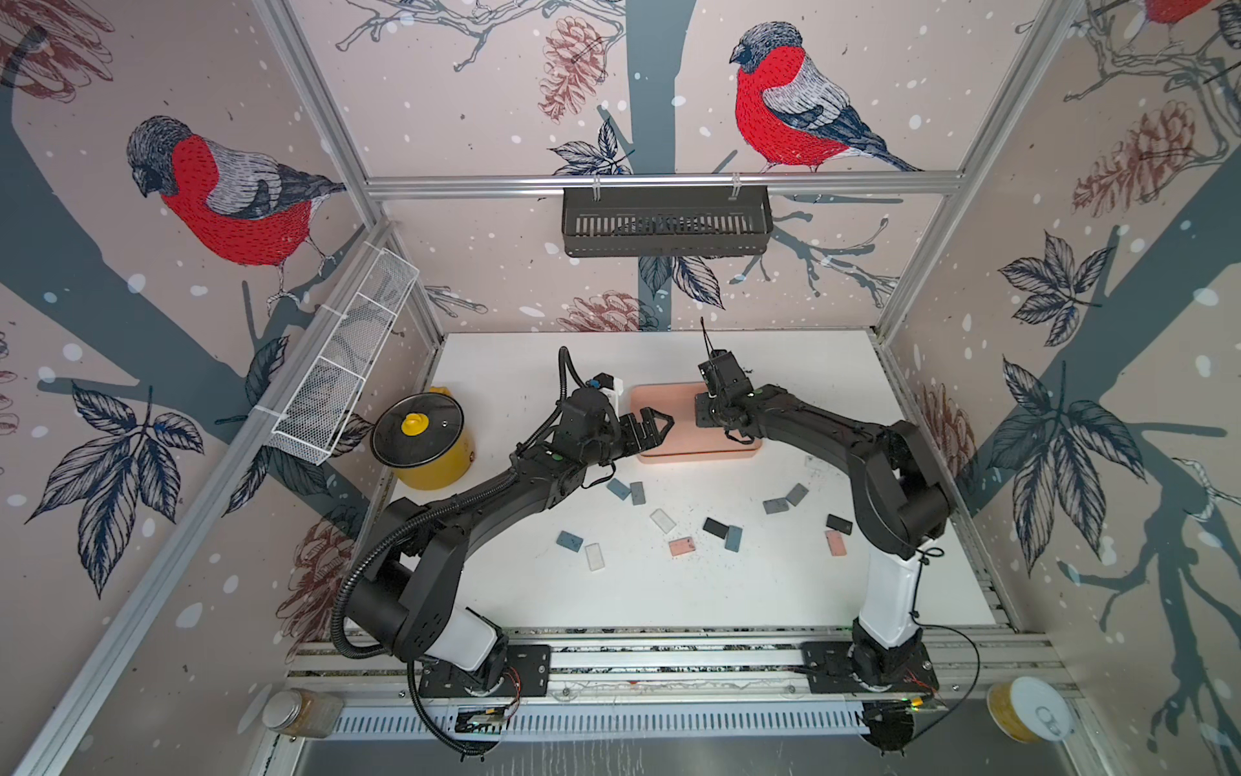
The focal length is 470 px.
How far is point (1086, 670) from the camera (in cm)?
74.7
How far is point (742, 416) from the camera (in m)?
0.716
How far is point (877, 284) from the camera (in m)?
1.167
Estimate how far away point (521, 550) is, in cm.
88.3
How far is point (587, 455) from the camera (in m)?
0.715
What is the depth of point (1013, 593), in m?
0.857
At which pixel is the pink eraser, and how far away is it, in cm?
(684, 545), 87.0 cm
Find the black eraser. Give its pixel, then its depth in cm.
(711, 526), 90.1 cm
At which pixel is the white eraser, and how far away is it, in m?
(666, 524), 0.901 m
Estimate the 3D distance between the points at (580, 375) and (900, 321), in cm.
88.7
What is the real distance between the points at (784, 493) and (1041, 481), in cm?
40.8
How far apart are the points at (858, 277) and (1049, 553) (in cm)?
66.9
